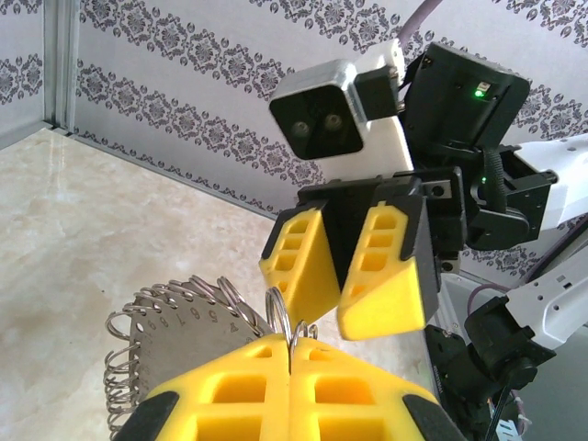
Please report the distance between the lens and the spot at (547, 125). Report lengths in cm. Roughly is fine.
60 centimeters
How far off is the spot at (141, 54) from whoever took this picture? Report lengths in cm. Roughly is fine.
63 centimeters
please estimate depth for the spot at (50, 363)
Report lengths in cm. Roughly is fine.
34 centimeters
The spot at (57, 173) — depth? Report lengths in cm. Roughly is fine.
55 centimeters
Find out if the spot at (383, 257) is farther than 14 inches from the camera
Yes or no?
no
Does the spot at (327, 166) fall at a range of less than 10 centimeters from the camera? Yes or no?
no
